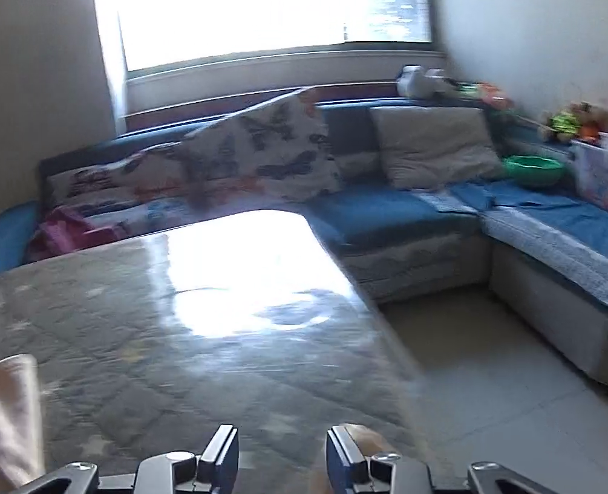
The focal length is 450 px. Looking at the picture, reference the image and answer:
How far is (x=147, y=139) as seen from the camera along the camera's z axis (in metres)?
1.858

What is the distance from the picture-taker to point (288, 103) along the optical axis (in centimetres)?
190.8

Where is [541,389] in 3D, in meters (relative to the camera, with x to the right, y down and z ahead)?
(0.716, 0.392, 1.160)

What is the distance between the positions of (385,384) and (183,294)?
0.240 m

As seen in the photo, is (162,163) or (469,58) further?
(469,58)

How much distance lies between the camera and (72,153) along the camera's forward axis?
5.881 ft

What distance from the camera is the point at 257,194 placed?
1.845 m

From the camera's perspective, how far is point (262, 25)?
2.632 m

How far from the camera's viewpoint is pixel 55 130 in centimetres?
182.1

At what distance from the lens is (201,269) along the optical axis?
502 millimetres

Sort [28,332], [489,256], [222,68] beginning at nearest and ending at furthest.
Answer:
1. [28,332]
2. [489,256]
3. [222,68]

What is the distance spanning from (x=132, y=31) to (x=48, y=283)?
248.3 centimetres

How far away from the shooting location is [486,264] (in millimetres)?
1625

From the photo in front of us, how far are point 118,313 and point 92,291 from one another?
0.082 m

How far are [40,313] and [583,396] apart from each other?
136.5cm

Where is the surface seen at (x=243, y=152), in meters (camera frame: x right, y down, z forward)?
(-0.249, -0.406, 1.864)

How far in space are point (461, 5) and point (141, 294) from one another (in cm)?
288.4

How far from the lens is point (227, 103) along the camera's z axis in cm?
226.0

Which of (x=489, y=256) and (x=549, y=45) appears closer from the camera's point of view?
(x=489, y=256)

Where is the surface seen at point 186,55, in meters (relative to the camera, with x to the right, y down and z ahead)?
(-0.706, -1.225, 2.570)

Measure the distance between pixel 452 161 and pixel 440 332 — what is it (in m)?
0.880

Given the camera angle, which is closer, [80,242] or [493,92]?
[80,242]

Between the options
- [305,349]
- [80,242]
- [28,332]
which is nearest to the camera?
[305,349]
